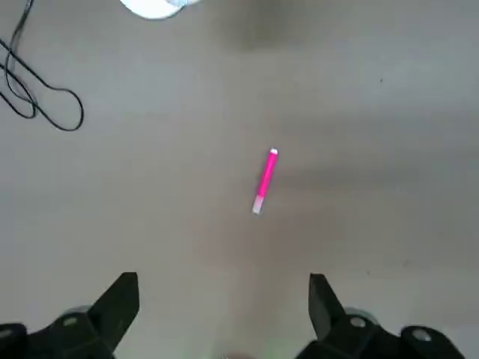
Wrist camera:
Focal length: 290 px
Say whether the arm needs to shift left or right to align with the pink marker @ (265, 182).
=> Pretty sure it's right.
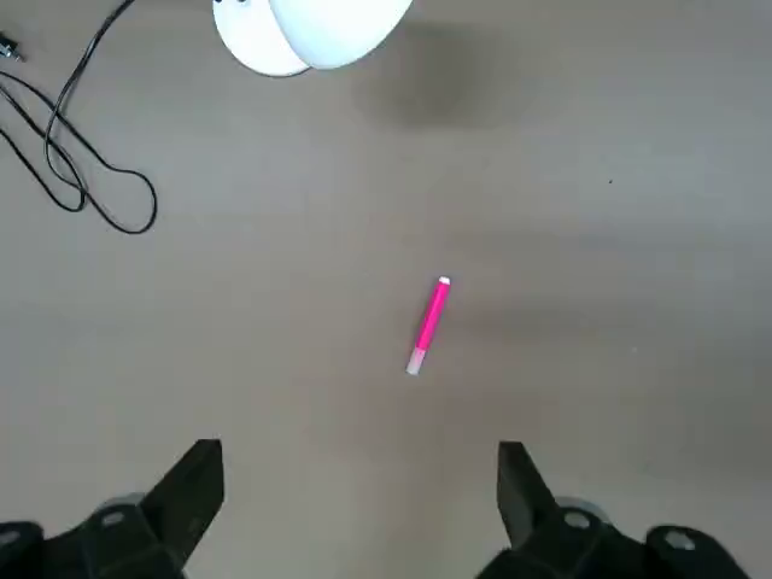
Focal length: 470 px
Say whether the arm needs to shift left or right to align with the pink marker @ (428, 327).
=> Pretty sure it's right.
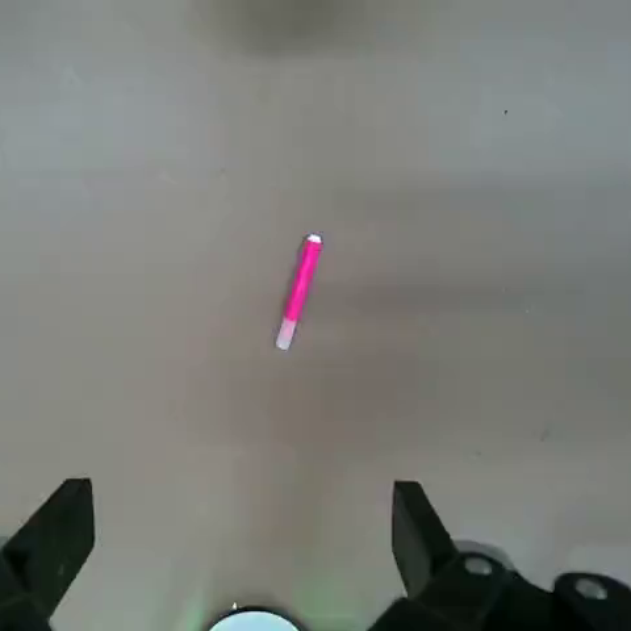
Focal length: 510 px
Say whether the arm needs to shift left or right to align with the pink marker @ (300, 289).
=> Pretty sure it's right.
